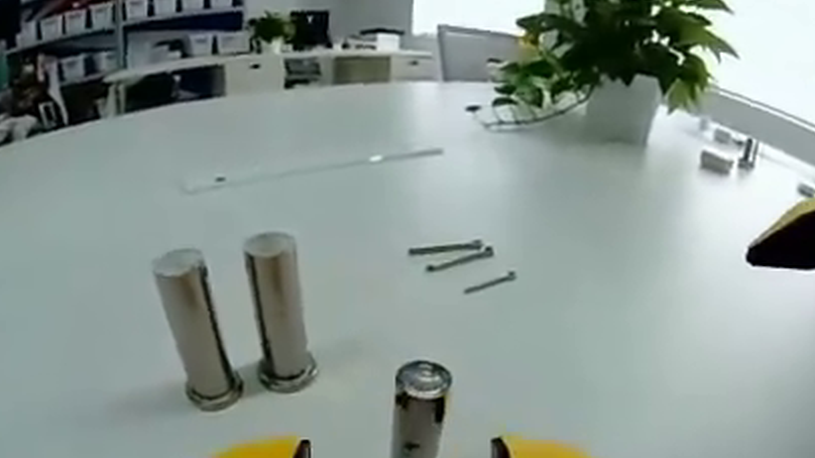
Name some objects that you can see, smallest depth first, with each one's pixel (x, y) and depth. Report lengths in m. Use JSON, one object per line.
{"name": "silver metal cylinder", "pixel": [188, 305], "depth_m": 0.138}
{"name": "silver metal cylinder", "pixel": [287, 364], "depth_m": 0.170}
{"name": "green potted plant", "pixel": [269, 31], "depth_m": 2.989}
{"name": "white storage bin", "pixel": [75, 21], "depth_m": 3.366}
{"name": "white storage bin", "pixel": [99, 15], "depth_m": 3.494}
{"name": "white storage bin", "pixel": [198, 45], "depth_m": 4.252}
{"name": "white storage bin", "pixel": [228, 43], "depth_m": 4.412}

